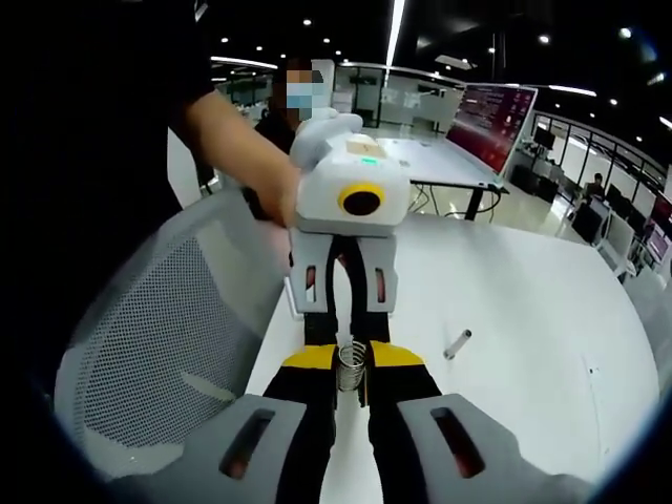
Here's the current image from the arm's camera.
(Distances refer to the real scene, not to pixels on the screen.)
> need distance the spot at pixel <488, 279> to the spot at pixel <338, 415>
0.363 meters
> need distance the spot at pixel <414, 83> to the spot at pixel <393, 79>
0.530 meters
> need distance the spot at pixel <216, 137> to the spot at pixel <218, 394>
0.319 meters
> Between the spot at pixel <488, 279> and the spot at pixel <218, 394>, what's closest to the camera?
the spot at pixel <218, 394>
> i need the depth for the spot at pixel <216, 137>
0.225 meters
